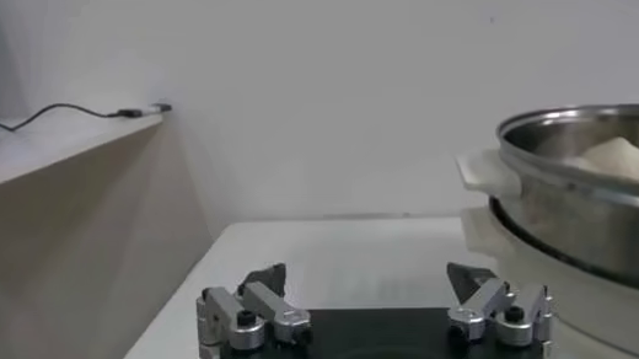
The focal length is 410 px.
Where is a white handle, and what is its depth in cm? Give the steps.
Position in the image: (488, 177)
Edge pixels: (463, 181), (511, 171)
Size in pixels = sqrt((511 - 463)^2 + (181 - 171)^2) = 49 px
True size: about 4.0 cm
Depth = focal length * true size / size in pixels = 410 * 4.0 / 49 = 33.5 cm
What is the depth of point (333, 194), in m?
0.72
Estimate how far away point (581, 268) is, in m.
0.28
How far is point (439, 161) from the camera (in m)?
0.68
